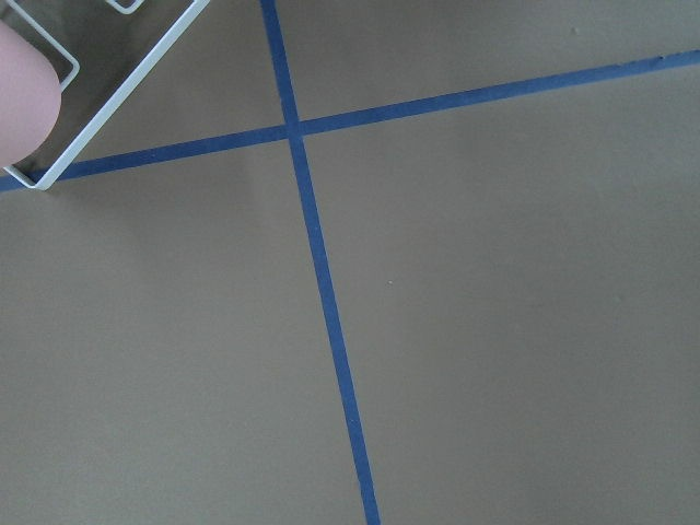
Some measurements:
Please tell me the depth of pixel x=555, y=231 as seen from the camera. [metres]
0.349
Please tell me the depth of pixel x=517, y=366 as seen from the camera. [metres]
0.356
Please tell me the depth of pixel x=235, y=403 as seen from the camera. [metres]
0.346
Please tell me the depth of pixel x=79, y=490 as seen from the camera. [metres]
0.345
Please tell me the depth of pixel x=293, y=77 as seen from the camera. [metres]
0.330
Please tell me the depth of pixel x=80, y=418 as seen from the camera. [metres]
0.341
